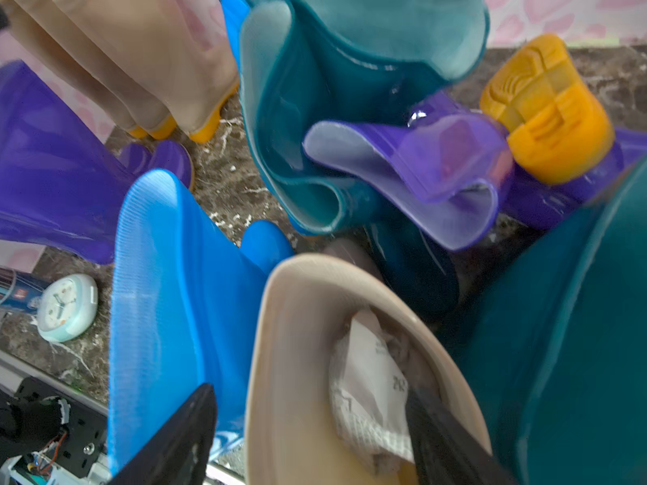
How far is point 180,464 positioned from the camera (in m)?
0.069

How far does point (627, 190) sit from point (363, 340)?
13.8cm

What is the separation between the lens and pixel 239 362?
0.550 feet

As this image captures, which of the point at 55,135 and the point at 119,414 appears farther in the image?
the point at 55,135

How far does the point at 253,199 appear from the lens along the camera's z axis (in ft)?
1.584

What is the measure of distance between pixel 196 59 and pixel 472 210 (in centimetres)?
52.2

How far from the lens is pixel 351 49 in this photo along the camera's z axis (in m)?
0.179

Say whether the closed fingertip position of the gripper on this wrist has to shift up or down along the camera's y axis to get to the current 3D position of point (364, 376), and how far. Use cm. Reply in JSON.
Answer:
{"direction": "down", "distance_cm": 2.5}

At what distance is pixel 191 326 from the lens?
0.420 ft

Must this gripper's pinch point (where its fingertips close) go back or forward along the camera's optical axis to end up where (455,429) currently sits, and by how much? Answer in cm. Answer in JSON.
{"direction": "back", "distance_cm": 2.2}

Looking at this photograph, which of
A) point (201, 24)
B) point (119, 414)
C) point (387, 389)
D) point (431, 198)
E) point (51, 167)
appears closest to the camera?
point (119, 414)

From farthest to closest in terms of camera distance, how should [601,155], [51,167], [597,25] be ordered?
[597,25] → [51,167] → [601,155]

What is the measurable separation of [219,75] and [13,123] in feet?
1.207

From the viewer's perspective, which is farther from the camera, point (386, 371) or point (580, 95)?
point (580, 95)

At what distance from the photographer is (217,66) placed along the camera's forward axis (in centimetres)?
54.5

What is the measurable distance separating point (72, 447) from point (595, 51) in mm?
986

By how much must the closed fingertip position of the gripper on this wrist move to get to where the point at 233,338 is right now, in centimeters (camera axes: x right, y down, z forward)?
(-5.2, 0.5, 7.3)

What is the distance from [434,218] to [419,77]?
9.2 centimetres

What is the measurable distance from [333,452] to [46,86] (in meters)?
0.451

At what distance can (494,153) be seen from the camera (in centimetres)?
25.8

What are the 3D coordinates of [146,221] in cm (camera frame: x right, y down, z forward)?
(-12.1, -1.3, 17.8)

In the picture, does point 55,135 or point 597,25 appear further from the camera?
point 597,25

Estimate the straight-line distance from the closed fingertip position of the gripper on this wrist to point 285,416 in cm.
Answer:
6.5

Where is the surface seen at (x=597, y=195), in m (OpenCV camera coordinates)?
(0.132, -0.021, 0.139)

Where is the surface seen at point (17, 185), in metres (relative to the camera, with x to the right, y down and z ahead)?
(-0.310, -0.054, 0.256)

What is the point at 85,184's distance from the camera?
1.057ft

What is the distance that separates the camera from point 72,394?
411 millimetres
